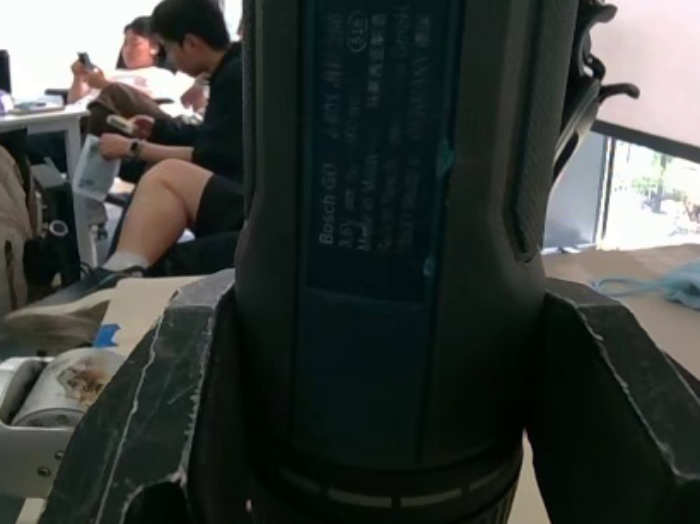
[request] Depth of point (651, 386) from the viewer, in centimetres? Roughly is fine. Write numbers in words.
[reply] seven centimetres
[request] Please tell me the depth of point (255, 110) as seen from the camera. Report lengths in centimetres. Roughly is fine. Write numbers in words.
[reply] seven centimetres
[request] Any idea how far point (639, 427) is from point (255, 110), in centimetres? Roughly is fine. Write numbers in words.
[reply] five centimetres
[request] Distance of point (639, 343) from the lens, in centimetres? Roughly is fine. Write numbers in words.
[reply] seven centimetres
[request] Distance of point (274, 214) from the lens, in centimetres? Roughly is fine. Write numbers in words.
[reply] seven centimetres
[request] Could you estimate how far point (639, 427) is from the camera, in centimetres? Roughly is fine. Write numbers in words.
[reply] six centimetres
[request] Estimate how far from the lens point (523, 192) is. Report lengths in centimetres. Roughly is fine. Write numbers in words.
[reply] seven centimetres
